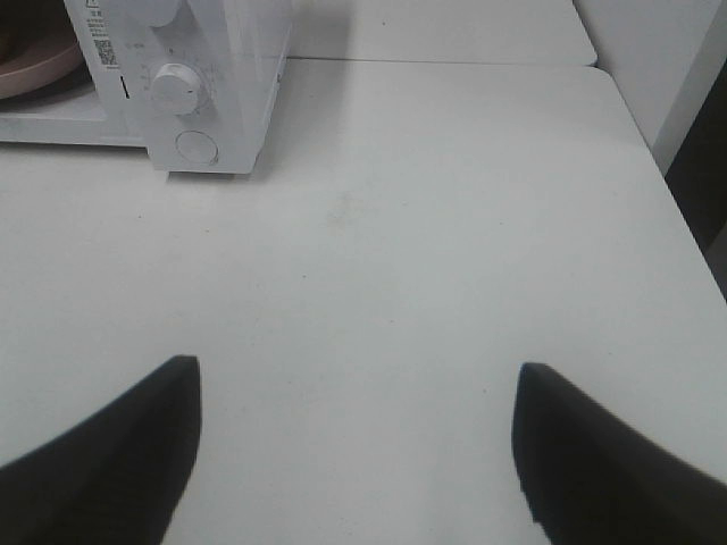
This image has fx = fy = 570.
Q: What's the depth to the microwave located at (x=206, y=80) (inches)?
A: 18.0 inches
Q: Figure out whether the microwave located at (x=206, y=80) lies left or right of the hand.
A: left
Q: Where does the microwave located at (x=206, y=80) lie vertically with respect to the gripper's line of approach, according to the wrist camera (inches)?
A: 1.5 inches up
